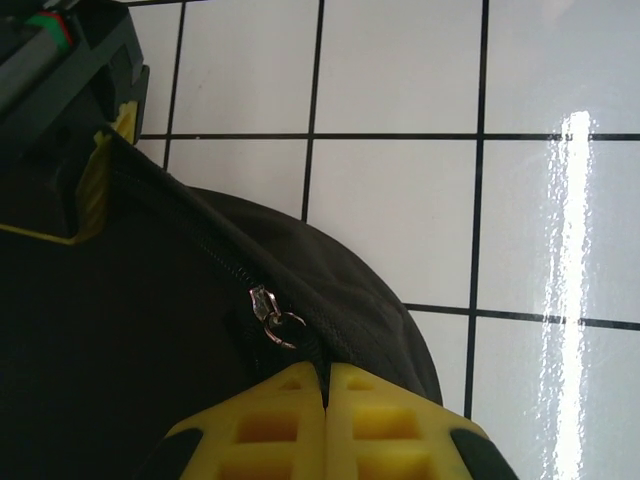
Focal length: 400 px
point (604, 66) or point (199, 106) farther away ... point (199, 106)
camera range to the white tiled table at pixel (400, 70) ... 24 cm
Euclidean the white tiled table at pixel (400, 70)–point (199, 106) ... 13 cm
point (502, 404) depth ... 21 cm
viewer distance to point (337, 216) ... 24 cm
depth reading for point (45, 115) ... 9 cm
